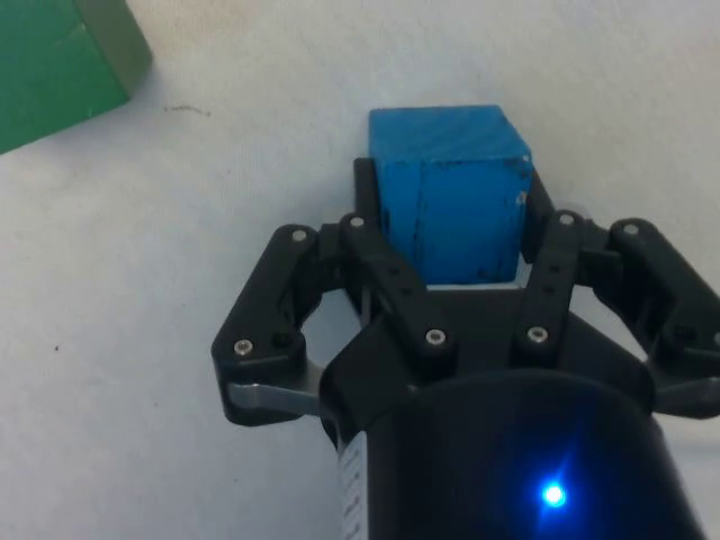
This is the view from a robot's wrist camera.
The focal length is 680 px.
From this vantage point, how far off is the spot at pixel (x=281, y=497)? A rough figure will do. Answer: 37 cm
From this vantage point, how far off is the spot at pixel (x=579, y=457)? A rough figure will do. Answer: 11 cm
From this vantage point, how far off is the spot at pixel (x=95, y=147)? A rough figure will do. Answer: 25 cm
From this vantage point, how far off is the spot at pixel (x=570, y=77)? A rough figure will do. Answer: 26 cm
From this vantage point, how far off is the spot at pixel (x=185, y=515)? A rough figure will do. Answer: 37 cm
